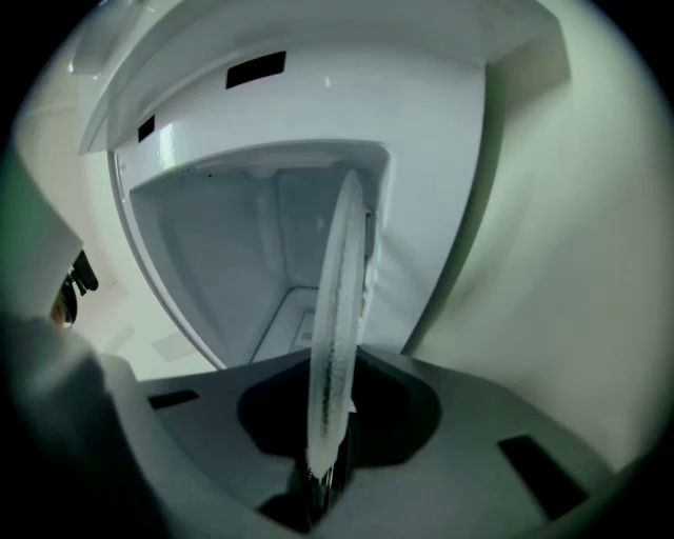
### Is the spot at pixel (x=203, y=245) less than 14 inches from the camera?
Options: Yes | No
Yes

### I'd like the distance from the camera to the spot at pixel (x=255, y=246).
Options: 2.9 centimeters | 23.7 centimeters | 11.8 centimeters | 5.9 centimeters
23.7 centimeters

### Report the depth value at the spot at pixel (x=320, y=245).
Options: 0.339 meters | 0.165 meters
0.339 meters

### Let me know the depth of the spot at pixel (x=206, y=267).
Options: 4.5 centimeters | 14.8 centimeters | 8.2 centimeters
14.8 centimeters

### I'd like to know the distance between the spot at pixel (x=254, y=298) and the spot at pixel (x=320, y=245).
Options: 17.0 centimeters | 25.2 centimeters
17.0 centimeters

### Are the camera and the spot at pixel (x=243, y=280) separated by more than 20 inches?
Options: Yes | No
No

